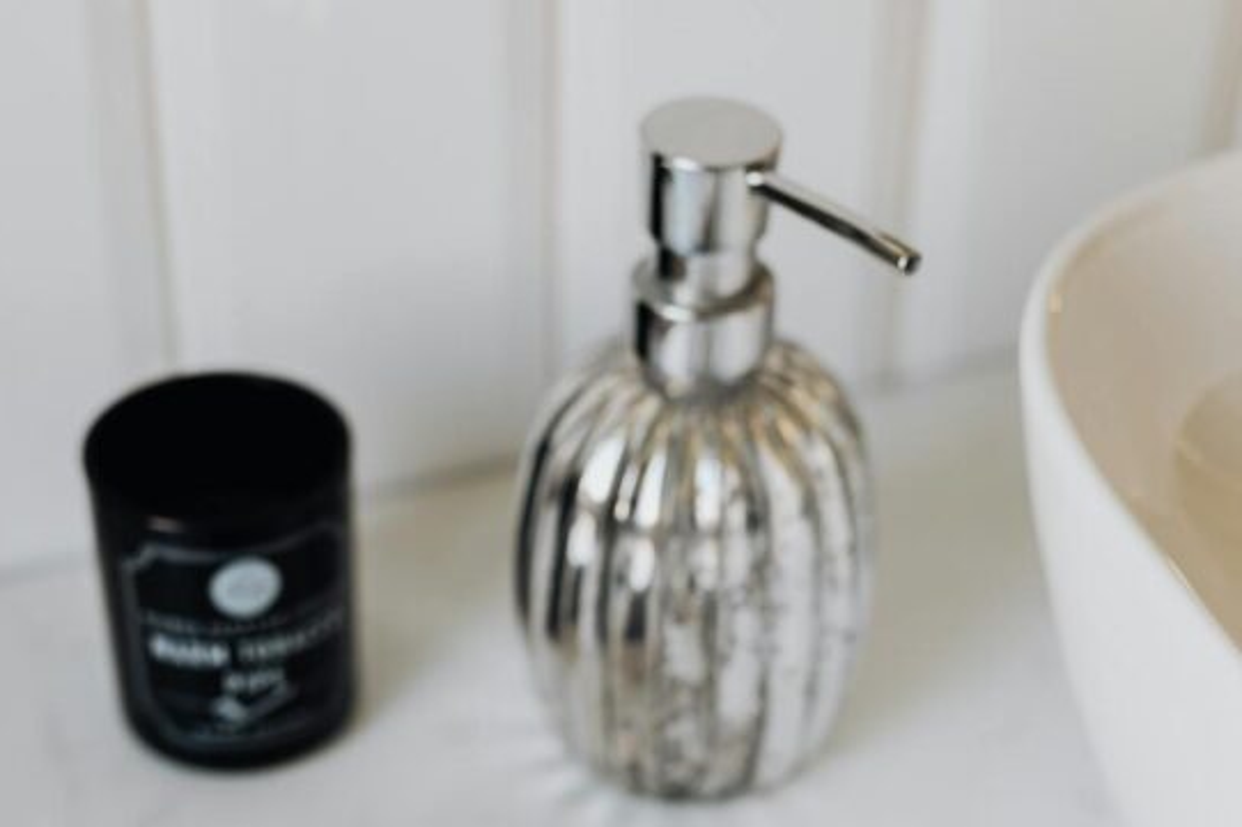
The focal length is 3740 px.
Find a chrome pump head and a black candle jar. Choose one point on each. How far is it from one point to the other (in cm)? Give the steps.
Chrome pump head: pixel (722, 240), depth ≈ 83.9 cm
Black candle jar: pixel (228, 566), depth ≈ 86.9 cm
Gap across the image ≈ 13.5 cm
Depth gap = 86.9 − 83.9 = 3.0 cm
Total distance = √(gap across the image² + depth gap²) = √(13.5² + 3.0²) = 13.8 cm
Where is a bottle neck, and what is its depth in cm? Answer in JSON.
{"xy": [701, 318], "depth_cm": 85.1}
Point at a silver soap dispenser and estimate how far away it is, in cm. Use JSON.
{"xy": [703, 492], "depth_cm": 86.6}
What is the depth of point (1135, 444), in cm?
85.4
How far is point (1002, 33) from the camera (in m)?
0.995
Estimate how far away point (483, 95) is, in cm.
94.7
